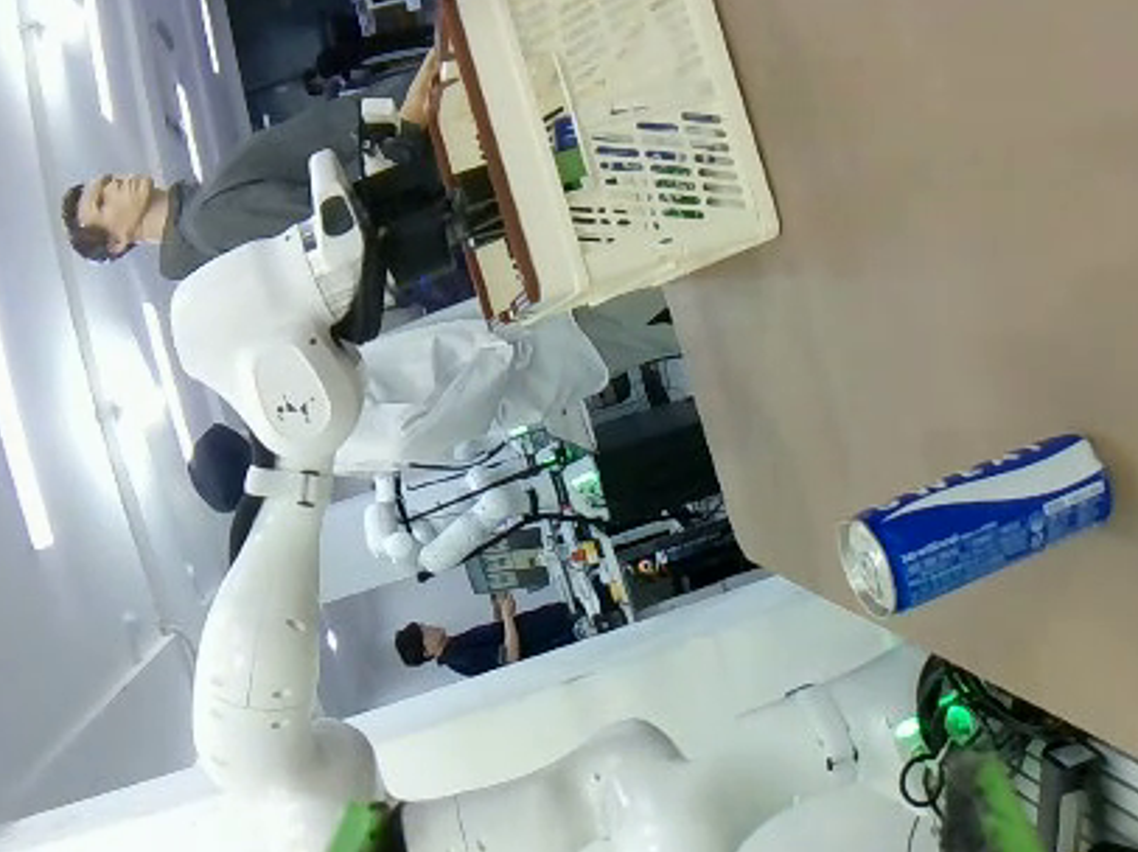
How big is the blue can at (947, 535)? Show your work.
True span ≈ 14.0 cm
Edges: (847, 577), (1103, 470)
Apparent span = √((1103 − 847)² + (577 − 470)²) = 277 px
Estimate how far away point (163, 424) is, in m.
4.296
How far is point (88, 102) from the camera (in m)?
4.027
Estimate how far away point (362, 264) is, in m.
0.711
